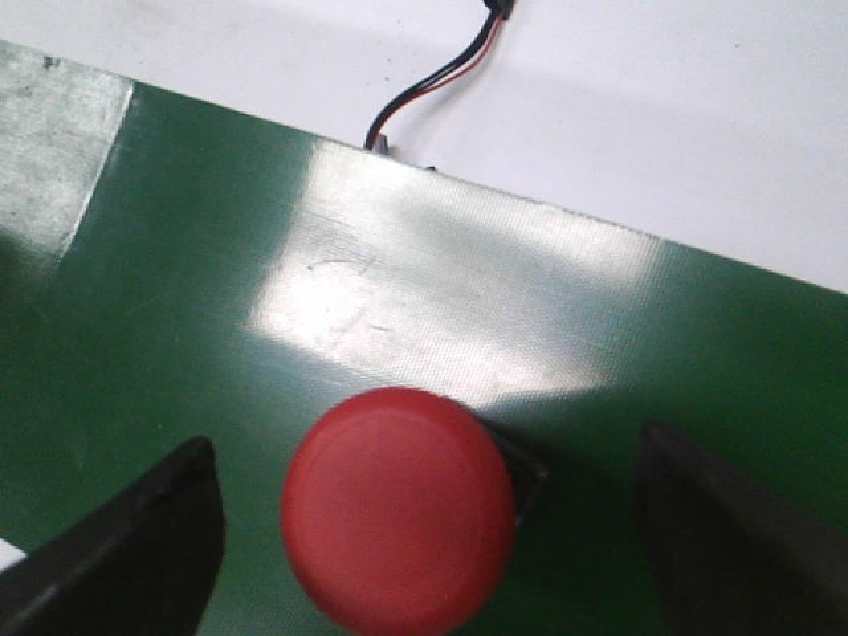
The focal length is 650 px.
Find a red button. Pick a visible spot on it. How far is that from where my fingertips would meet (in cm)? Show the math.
Where the fingertips would meet: pixel (436, 482), depth ≈ 11.7 cm
Red button: pixel (399, 520), depth ≈ 10.2 cm
Ahead = object depth - fingertip depth = 10.2 - 11.7 = -1.5 cm
Right of the fingertips ≈ -0.6 cm
Down from the fingertips ≈ 0.2 cm
Distance = √(ahead² + right² + down²) = √((-1.5)² + (-0.6)² + 0.2²) = 1.6 cm
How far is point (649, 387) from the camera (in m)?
0.168
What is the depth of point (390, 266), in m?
0.188
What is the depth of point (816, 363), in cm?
16.1
